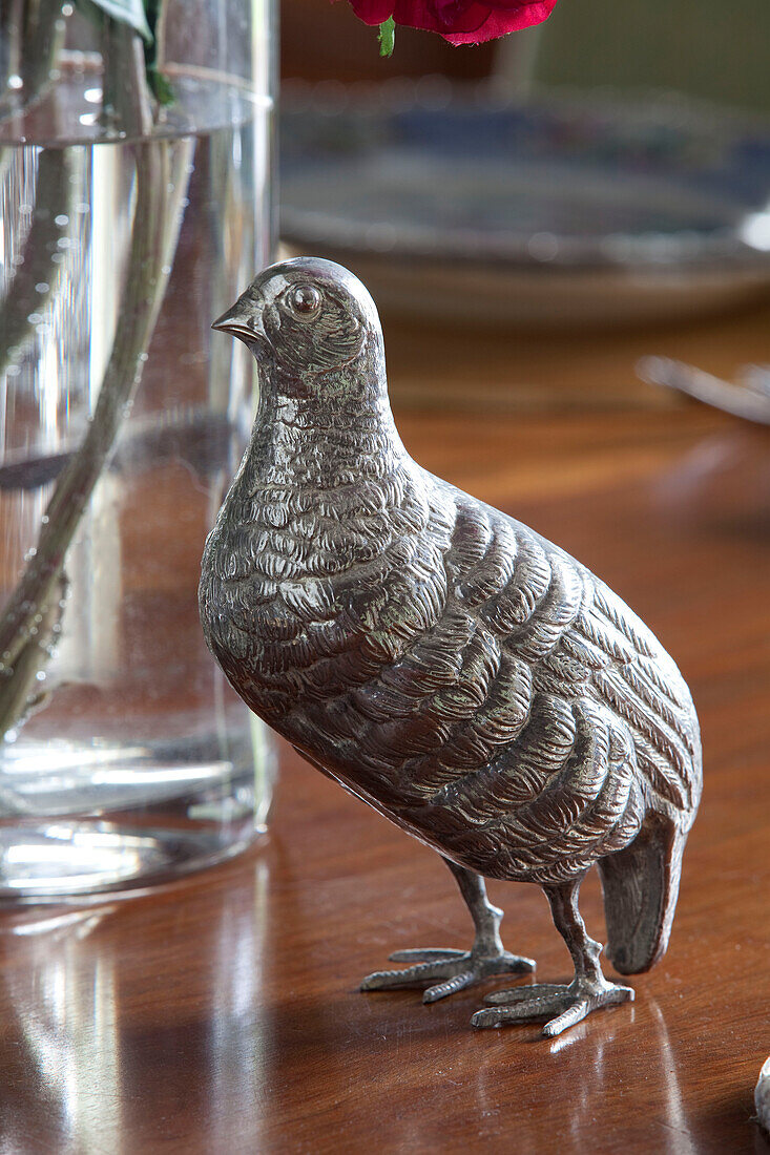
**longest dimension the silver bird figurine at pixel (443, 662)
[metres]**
0.132 metres.

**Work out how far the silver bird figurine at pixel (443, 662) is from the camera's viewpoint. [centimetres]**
40.2 centimetres.

